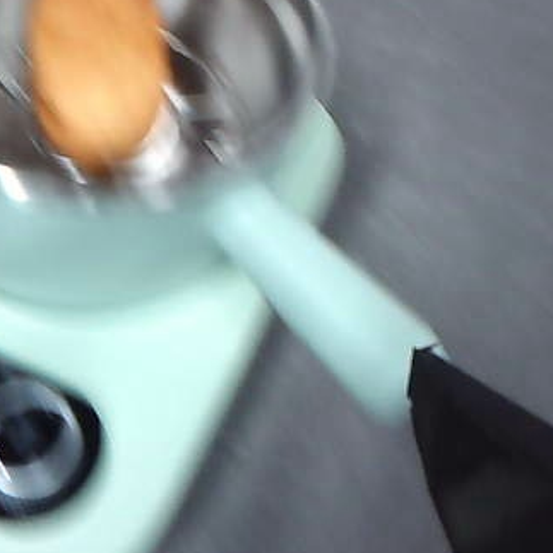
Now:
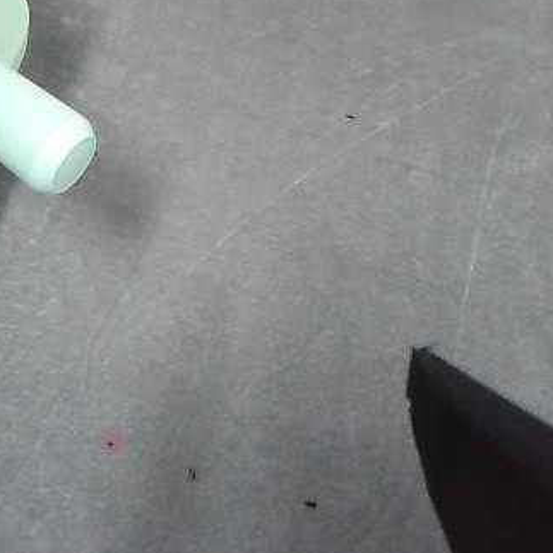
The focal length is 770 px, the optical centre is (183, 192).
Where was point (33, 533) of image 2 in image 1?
out of view
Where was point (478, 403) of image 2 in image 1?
on the gripper
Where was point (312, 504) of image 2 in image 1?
out of view
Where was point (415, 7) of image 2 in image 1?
out of view
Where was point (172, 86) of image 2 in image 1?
[475, 221]
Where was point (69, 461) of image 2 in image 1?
out of view
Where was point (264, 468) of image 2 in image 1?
out of view
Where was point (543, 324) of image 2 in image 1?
out of view
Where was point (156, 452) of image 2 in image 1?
out of view
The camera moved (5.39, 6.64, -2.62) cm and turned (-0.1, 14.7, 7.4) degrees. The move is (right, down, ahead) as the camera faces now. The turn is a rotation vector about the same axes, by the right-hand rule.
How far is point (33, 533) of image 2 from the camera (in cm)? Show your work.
Same point in image 1: out of view, so can't triangulate
Estimated depth ≈ 30.2 cm
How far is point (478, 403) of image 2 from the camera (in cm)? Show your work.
Same point in image 1: it moves with the camera, so can't triangulate
Estimated depth ≈ 10.1 cm
